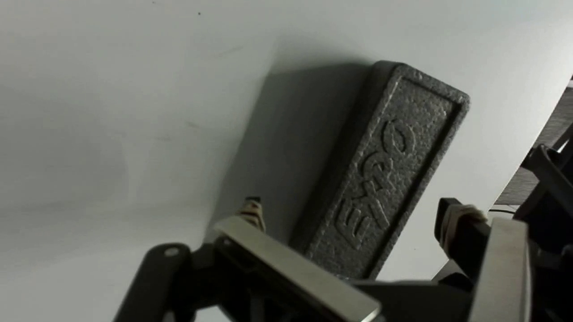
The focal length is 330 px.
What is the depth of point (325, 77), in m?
0.182
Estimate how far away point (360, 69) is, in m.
0.184
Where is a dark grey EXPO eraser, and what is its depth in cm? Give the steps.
Position in the image: (385, 179)
Opposite edges: (331, 150), (422, 195)
Span in the image = √((422 - 331)² + (195 - 150)²) = 102 px
Real span ≈ 5.5 cm
Depth = focal length · real span / span in the image = 330 · 5.5 / 102 = 17.8 cm
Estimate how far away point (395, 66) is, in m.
0.158
